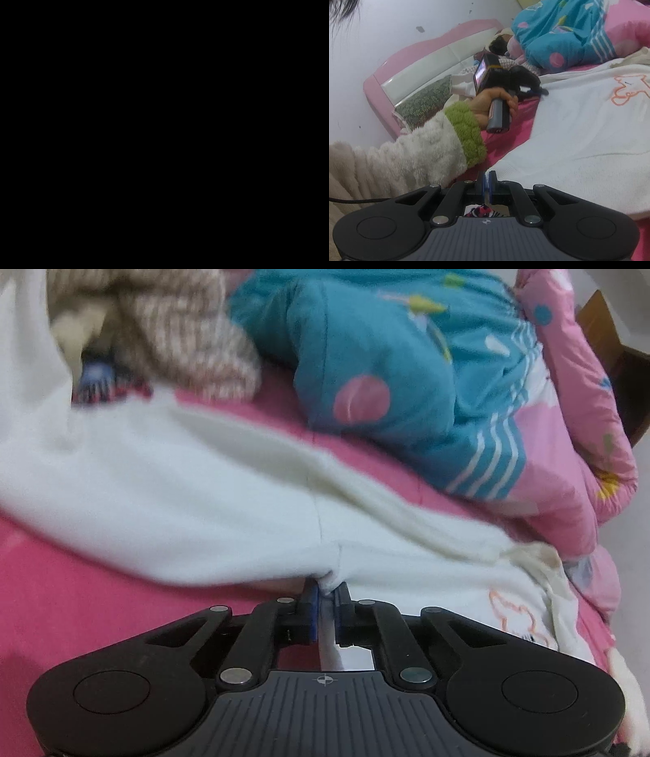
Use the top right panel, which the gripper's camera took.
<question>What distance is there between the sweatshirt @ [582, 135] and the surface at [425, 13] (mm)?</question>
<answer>1523 millimeters</answer>
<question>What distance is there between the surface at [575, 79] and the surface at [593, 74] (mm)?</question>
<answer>59 millimeters</answer>
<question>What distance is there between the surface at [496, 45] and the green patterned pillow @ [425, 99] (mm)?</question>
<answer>696 millimeters</answer>
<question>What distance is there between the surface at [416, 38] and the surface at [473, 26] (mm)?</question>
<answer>570 millimeters</answer>
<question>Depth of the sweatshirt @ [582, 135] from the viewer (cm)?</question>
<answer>22.5 centimeters</answer>
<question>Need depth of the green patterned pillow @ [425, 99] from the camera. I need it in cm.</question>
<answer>80.8 centimeters</answer>
